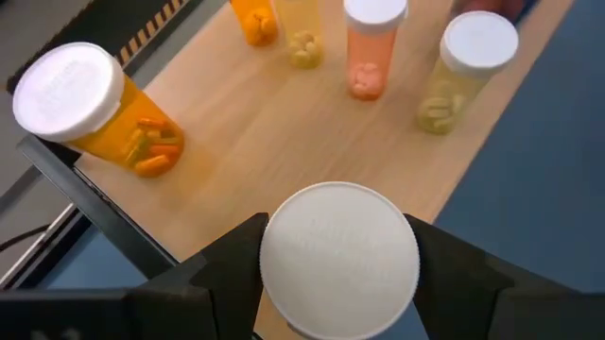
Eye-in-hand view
the camera and the point at (115, 141) more than 300 millimetres apart?
a: Yes
b: No

b

Could you estimate how far the point at (146, 261) is from the camera?
a: 46 millimetres
b: 78 millimetres
c: 27 millimetres
d: 134 millimetres

d

Tell which is farther away: the point at (375, 89) or the point at (75, 26).
a: the point at (75, 26)
b: the point at (375, 89)

a

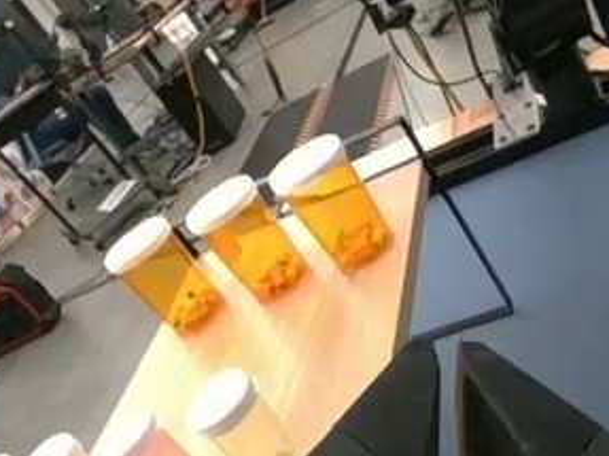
the camera and the point at (455, 334) more than 300 millimetres apart?
a: No
b: Yes

b

Could you estimate how far the point at (450, 291) is from the camera?
a: 119 millimetres
b: 575 millimetres
c: 262 millimetres

b

Tell which is farther away: the point at (151, 119) or the point at (266, 317).
a: the point at (266, 317)
b: the point at (151, 119)

b

